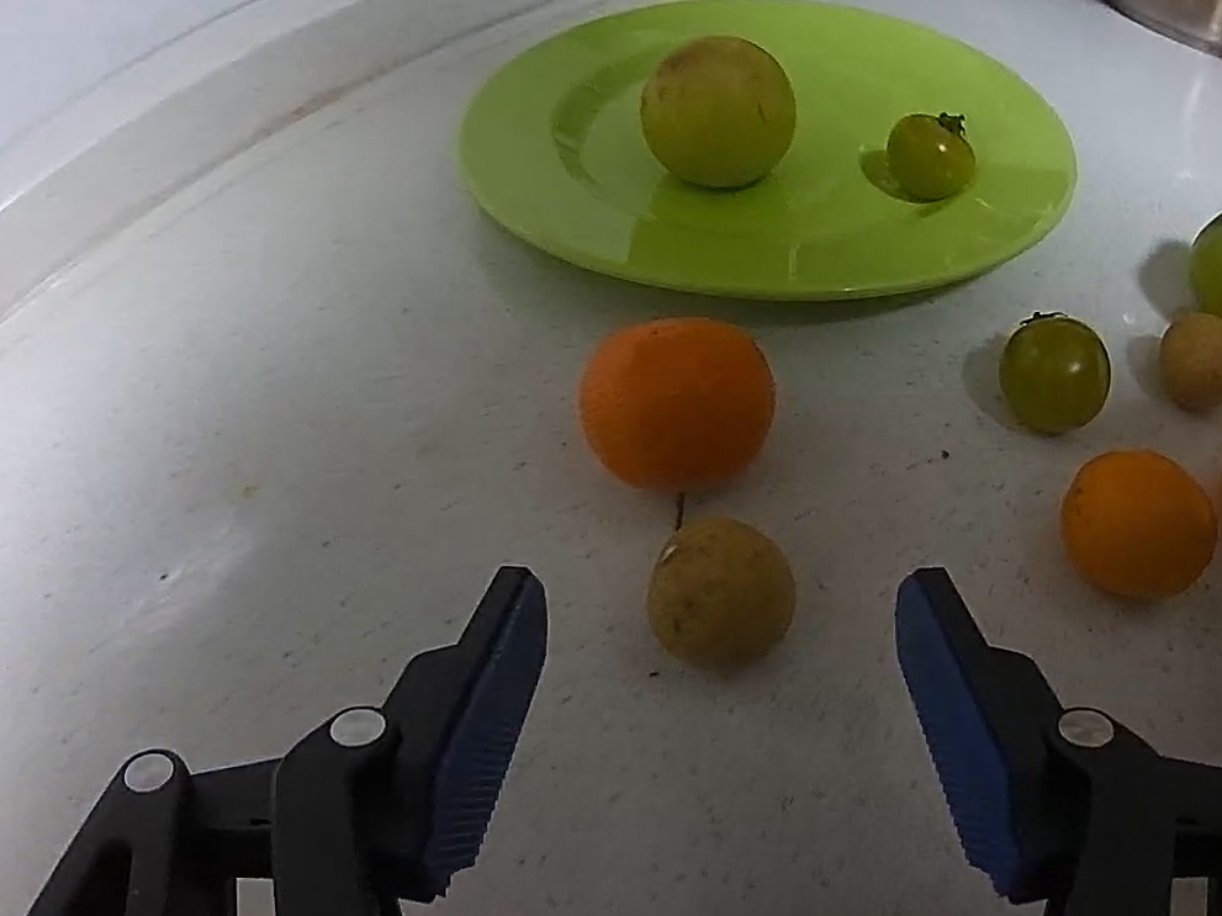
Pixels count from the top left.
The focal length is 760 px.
If a photographer sorted just the orange at (677, 400) and the large yellow-green fruit at (718, 105) into near and far layers, would the orange at (677, 400) go in the foreground or the background?
A) the background
B) the foreground

B

If the image is read out row by row starting from the top, is the large yellow-green fruit at (718, 105) reached after the orange at (677, 400)?
A) no
B) yes

A

Suppose a cable pulls the orange at (677, 400) and the large yellow-green fruit at (718, 105) toward the lens at the same speed. Does the large yellow-green fruit at (718, 105) arrive first?
A) no
B) yes

A

